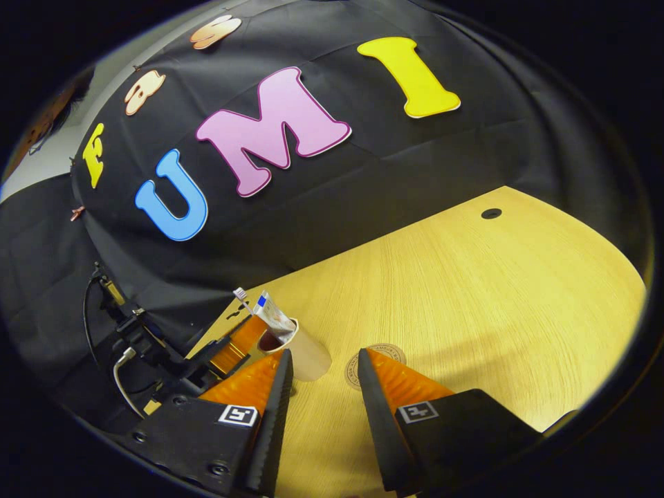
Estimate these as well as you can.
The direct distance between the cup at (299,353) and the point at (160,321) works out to 0.971 m.
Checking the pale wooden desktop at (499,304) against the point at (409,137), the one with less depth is the pale wooden desktop at (499,304).
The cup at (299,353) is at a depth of 0.268 m.
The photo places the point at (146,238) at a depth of 0.674 m.
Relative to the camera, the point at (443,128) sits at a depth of 0.439 m.
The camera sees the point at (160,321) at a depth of 0.789 m.
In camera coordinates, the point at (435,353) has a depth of 0.229 m.
